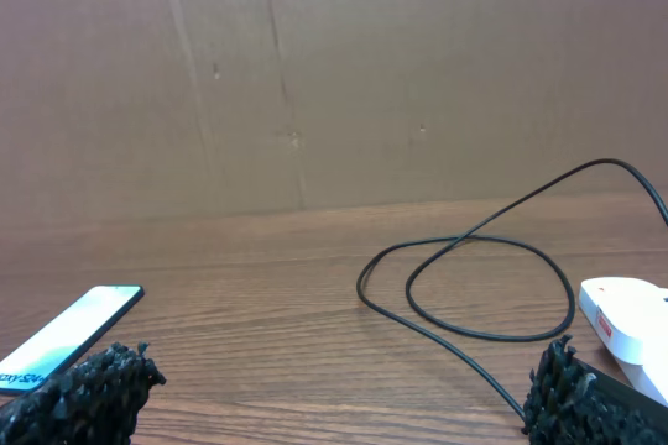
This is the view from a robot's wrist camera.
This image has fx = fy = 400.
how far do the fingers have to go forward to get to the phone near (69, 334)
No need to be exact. roughly 26 centimeters
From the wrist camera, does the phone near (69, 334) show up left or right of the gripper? left
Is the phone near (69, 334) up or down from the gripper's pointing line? down
